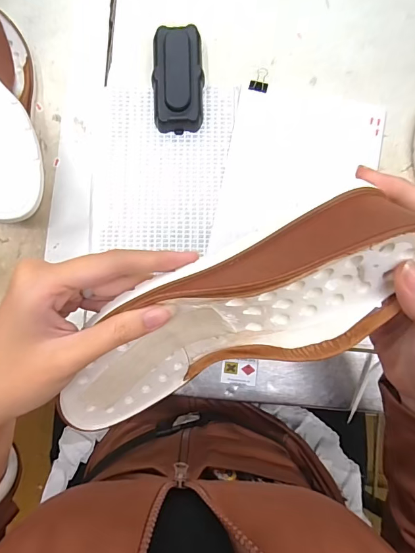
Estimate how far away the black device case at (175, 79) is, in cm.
38.0
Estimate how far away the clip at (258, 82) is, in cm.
38.6
